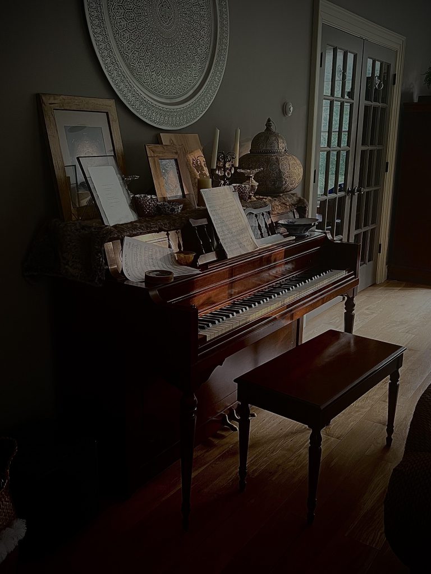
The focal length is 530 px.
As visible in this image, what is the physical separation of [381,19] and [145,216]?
337cm

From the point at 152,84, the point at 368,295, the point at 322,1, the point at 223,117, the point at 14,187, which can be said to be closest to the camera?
the point at 14,187

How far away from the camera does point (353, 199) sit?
457 centimetres

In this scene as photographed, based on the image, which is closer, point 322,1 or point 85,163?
point 85,163

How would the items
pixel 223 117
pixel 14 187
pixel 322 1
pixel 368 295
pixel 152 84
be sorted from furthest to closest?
pixel 368 295, pixel 322 1, pixel 223 117, pixel 152 84, pixel 14 187

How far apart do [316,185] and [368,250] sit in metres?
1.44

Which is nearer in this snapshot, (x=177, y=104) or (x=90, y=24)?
(x=90, y=24)

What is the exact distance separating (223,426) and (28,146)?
1.54 metres

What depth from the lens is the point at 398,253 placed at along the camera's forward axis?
5352 millimetres

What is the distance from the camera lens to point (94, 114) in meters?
2.19

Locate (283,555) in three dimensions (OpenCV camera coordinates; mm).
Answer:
(227, 902, 1774)

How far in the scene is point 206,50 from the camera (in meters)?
2.70

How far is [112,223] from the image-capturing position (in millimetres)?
2002

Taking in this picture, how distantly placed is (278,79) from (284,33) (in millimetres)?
276

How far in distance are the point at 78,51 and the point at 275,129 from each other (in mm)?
1573

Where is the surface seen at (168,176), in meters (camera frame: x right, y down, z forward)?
(-0.21, -0.50, 2.42)

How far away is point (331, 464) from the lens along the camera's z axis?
2285 millimetres

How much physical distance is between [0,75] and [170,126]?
34.7 inches

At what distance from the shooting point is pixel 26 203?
202cm

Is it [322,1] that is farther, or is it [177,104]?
[322,1]

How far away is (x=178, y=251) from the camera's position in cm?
214

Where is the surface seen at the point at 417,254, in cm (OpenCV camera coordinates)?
(200, -32, 524)

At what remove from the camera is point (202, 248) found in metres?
2.22
